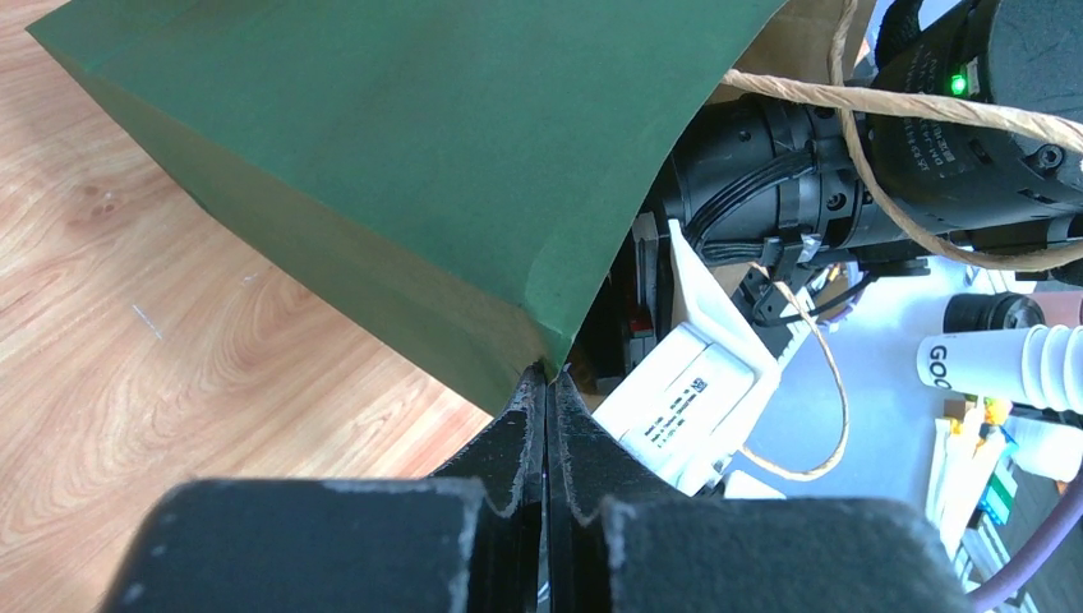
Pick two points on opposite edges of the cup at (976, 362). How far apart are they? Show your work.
True size ≈ 7.1 cm
Endpoints: (972, 393), (982, 331)
Apparent size = √((982 − 972)² + (393 − 331)²) = 63 px
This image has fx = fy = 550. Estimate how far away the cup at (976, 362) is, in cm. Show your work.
Distance = focal length × true size / apparent size = 550 × 7.1 / 63 = 62.0 cm
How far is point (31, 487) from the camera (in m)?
0.272
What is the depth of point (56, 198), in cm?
27.9
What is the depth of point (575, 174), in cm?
13.0
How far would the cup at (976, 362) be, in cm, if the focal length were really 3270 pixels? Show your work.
Distance = focal length × true size / apparent size = 3270 × 7.1 / 63 = 368.5 cm
